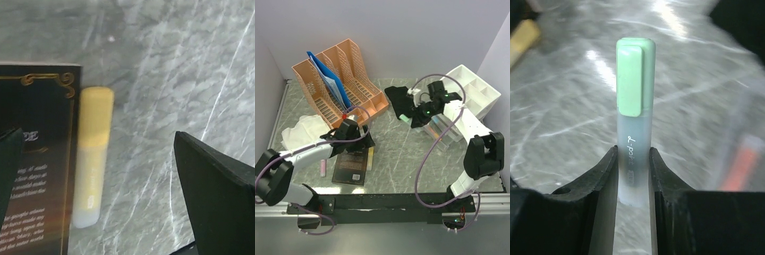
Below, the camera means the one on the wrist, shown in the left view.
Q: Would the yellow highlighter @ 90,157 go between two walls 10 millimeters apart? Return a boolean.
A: false
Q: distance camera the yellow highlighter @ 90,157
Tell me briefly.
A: 194 millimeters, roughly.
